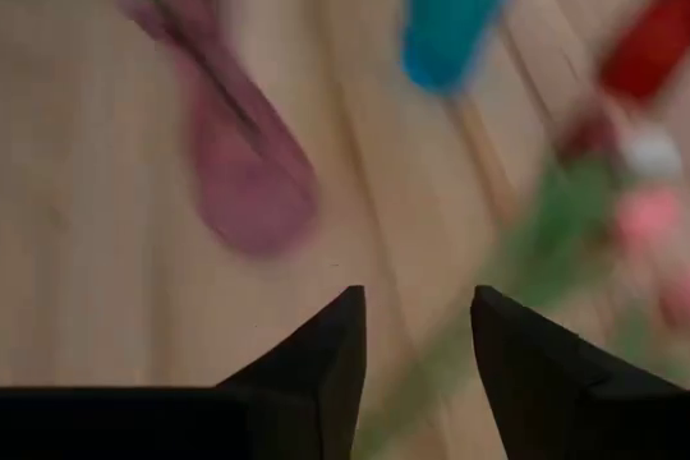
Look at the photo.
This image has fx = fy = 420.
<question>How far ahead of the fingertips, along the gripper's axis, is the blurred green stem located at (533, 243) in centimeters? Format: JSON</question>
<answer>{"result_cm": 13.3}</answer>
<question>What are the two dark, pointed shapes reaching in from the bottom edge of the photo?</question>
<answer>Gripper fingers</answer>
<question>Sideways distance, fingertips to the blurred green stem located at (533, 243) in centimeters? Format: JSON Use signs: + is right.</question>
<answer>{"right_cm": 7.9}</answer>
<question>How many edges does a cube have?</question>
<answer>A cube has twelve edges.</answer>
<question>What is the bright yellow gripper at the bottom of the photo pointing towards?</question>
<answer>The gripper at the bottom is black, not yellow, and its fingers point up towards the wooden surface.</answer>
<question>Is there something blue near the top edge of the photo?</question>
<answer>Yes, there is.</answer>
